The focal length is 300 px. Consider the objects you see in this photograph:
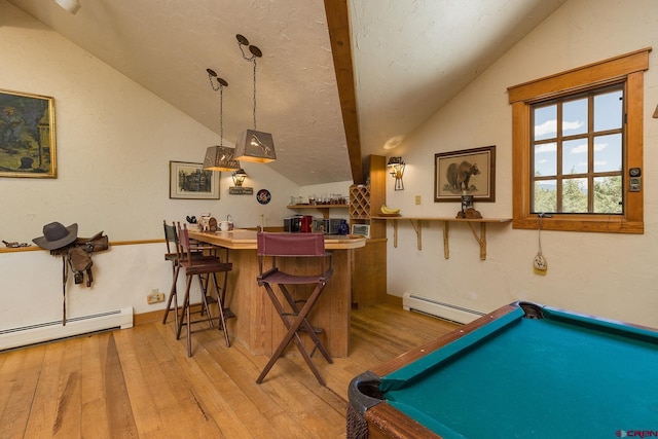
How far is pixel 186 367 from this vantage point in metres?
2.36

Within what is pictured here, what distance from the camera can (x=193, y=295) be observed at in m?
3.59

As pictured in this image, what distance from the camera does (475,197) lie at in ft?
10.3

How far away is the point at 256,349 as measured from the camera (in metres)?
2.54

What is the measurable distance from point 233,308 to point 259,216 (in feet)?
7.68

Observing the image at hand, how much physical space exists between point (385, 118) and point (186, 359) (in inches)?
119

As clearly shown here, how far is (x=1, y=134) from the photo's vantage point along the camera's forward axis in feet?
10.7

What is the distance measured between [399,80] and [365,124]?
2.09 feet

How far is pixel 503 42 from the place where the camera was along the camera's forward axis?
8.85 ft

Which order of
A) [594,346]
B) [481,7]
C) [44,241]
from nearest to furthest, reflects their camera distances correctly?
1. [594,346]
2. [481,7]
3. [44,241]

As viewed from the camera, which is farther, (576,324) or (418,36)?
(418,36)

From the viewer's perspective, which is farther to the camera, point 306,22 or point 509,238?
point 509,238

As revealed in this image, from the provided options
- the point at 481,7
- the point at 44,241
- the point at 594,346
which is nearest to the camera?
the point at 594,346

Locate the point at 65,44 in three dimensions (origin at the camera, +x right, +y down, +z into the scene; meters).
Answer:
(-3.16, -2.09, 3.56)

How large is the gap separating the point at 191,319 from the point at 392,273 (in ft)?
8.35

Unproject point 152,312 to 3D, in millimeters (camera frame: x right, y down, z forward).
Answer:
(-1986, 1042, 3344)

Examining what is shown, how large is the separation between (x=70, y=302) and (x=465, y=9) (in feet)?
14.3

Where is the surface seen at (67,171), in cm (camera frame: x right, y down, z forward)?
(-316, -58, 358)

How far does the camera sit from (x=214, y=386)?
2.10 metres

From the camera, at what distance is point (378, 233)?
402cm

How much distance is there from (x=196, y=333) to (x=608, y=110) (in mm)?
4149

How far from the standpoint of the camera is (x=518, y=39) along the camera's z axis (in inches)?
107

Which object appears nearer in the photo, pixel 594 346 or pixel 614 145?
pixel 594 346
